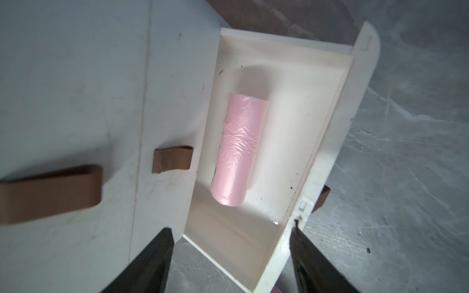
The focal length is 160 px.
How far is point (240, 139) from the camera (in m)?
0.190
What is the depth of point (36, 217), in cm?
7.7
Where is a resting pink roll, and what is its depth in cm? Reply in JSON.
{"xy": [246, 112], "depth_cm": 18.4}
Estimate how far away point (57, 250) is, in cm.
9.5
